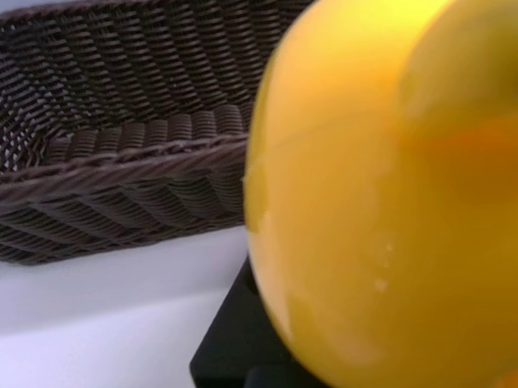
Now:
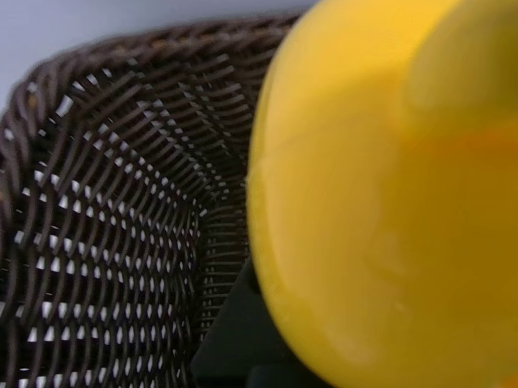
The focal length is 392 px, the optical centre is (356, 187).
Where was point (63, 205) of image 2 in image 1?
out of view
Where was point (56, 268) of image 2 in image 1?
out of view
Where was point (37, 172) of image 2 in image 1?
out of view
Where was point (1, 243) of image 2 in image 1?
out of view
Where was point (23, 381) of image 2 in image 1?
out of view
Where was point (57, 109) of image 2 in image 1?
out of view
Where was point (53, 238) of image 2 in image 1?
out of view
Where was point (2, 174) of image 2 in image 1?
out of view
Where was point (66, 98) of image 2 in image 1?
out of view
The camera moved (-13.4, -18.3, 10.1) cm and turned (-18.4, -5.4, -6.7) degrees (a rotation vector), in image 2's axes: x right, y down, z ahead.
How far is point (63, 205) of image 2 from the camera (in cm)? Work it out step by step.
In image 1: out of view, so can't triangulate
Estimated depth ≈ 15.0 cm
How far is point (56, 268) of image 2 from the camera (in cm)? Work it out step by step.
In image 1: out of view, so can't triangulate
Estimated depth ≈ 14.3 cm
